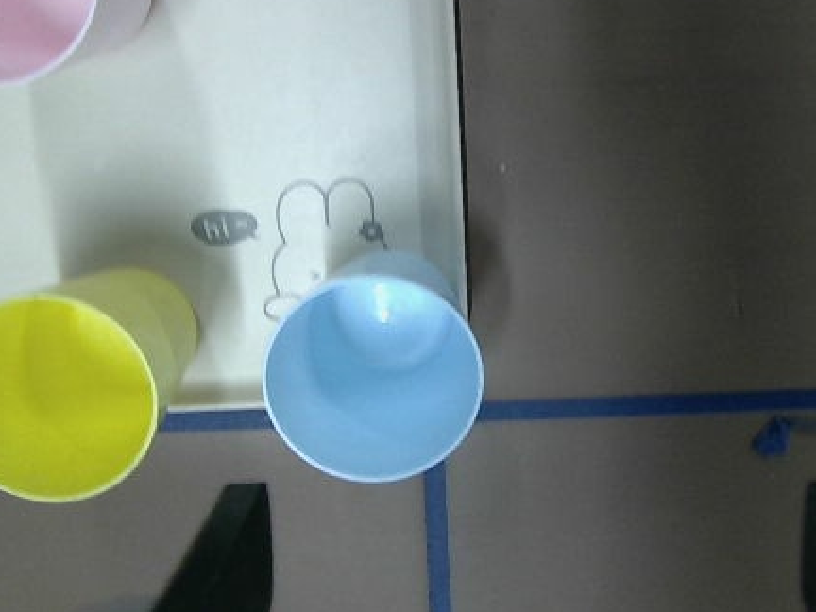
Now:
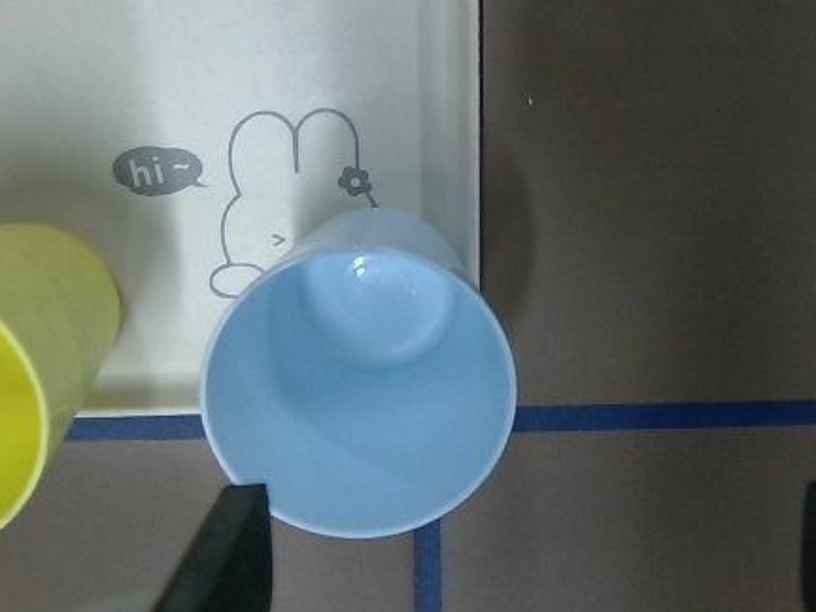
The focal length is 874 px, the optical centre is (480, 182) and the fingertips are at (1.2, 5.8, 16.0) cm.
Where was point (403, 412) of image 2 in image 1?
[411, 399]
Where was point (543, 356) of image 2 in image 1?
[520, 361]
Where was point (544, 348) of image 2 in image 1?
[522, 356]
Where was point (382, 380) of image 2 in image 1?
[394, 378]
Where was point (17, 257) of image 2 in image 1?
[129, 291]
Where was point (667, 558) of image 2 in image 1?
[628, 520]
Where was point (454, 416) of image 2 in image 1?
[448, 398]
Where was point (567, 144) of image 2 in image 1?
[531, 200]
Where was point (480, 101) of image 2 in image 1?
[463, 169]
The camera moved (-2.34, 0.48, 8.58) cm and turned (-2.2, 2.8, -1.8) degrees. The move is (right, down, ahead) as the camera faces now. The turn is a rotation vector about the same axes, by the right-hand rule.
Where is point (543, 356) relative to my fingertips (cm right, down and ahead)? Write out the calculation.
In image 1: (520, 361)
Lens distortion: small
With the camera's turn undone = (520, 361) rotated by (2.2, -2.8, 1.8) degrees = (472, 327)
Parallax in x = 472 - 543 = -71 px
Pixels from centre = 472 - 480 = -8 px
Depth = (focal length * move right - pixels from centre * move ahead) / parallax = (874 * (-2.34) - (-8) * 8.58) / (-71) = (-2045.16 - (-68.64)) / (-71) = -1976.52 / (-71) = 27.8 cm
Right of the camera = (x - centre x) * depth / focal length = (543 - 480) * 27.8 / 874 = 2.0 cm
Down from the camera = (y - centre y) * depth / focal length = (356 - 182) * 27.8 / 874 = 5.5 cm
Offset = (right, down, depth) - fingertips = (2.0, 5.5, 27.8) - (1.2, 5.8, 16.0) = (0.8, -0.3, 11.8) cm
Between the fingers? no
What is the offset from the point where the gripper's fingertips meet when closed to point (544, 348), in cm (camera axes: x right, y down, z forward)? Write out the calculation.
In image 1: (522, 356)
Lens distortion: small
With the camera's turn undone = (522, 356) rotated by (2.2, -2.8, 1.8) degrees = (474, 322)
Parallax in x = 474 - 544 = -70 px
Pixels from centre = 474 - 480 = -6 px
Depth = (focal length * move right - pixels from centre * move ahead) / parallax = (874 * (-2.34) - (-6) * 8.58) / (-70) = (-2045.16 - (-51.48)) / (-70) = -1993.68 / (-70) = 28.5 cm
Right of the camera = (x - centre x) * depth / focal length = (544 - 480) * 28.5 / 874 = 2.1 cm
Down from the camera = (y - centre y) * depth / focal length = (348 - 182) * 28.5 / 874 = 5.4 cm
Offset = (right, down, depth) - fingertips = (2.1, 5.4, 28.5) - (1.2, 5.8, 16.0) = (0.9, -0.4, 12.5) cm
Between the fingers? no
